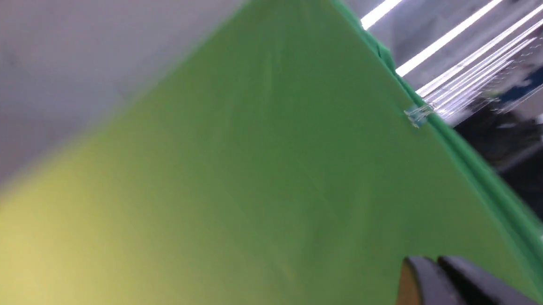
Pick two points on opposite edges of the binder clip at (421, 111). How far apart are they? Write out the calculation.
Physical span ≈ 3.9 cm
Edges: (410, 120), (430, 105)
Span in pixels = √((430 - 410)² + (120 - 105)²) = 25 px
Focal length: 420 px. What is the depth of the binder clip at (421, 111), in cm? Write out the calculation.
Distance from the camera = focal length × physical span / span in pixels = 420 × 3.9 / 25 = 65.5 cm
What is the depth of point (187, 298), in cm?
71.4
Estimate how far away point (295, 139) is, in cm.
68.9
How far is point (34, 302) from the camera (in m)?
0.759
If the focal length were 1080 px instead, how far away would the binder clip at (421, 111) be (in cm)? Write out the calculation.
Distance from the camera = focal length × physical span / span in pixels = 1080 × 3.9 / 25 = 168.5 cm
